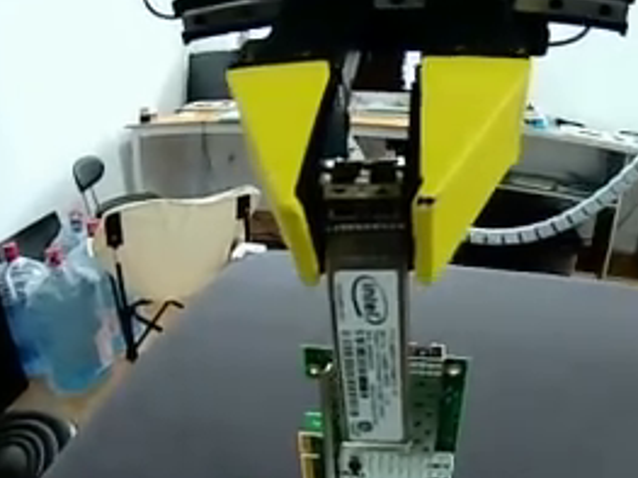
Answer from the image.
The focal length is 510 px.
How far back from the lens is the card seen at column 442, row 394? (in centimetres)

Estimated at 18.3 centimetres.

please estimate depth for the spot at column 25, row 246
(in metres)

About 2.041 metres.

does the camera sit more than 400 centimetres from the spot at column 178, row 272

No

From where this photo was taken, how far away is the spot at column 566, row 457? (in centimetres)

31.0 centimetres or so.

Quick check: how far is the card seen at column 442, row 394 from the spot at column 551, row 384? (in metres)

approx 0.269 metres

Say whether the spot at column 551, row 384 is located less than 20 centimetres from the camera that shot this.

No

